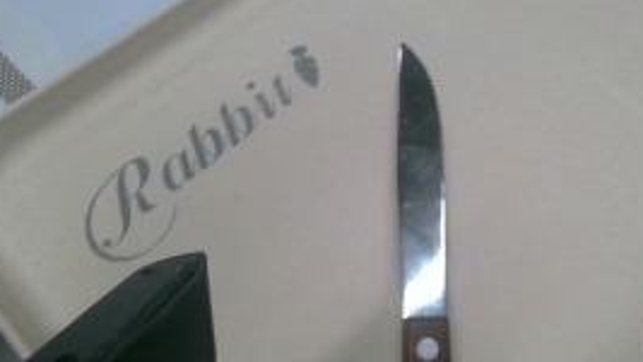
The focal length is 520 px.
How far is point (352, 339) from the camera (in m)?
0.15
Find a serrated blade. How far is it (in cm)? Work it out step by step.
Location: (422, 177)
Edges: (398, 182), (441, 182)
Size in pixels = 441 − 398 = 43 px
Actual size ≈ 1.4 cm
Distance from the camera = focal length × actual size ÷ size in pixels = 520 × 1.4 ÷ 43 = 16.9 cm
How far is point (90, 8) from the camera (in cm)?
20.8
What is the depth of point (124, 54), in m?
0.19
